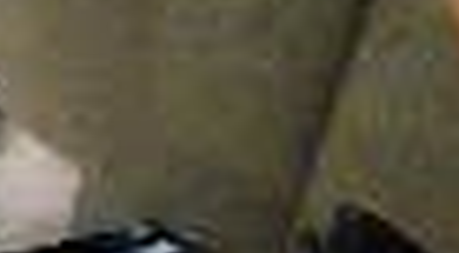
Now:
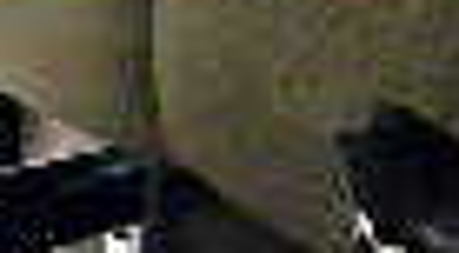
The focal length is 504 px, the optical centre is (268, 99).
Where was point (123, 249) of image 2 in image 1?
out of view
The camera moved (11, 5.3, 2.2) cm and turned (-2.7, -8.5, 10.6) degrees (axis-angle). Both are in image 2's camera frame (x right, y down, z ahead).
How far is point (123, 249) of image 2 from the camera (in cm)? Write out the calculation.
Match in image 1: out of view, so can't triangulate
Estimated depth ≈ 41.8 cm
